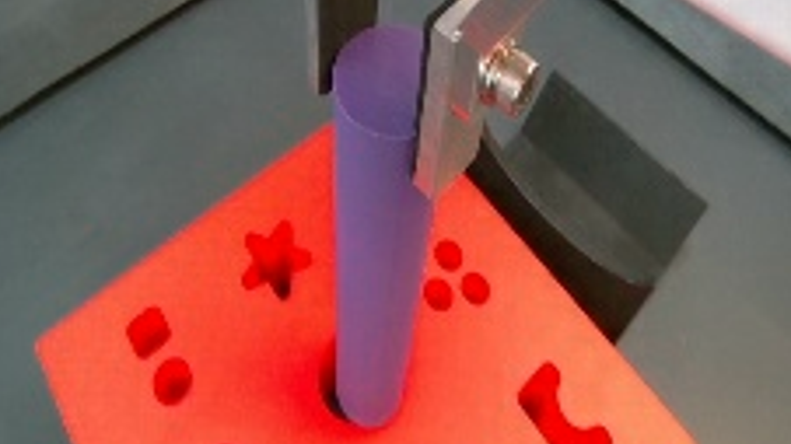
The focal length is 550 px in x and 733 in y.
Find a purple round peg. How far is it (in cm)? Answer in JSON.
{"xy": [383, 222], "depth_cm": 15.2}
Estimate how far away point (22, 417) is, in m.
0.304
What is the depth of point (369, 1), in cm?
14.8
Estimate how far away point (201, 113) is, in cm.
40.9
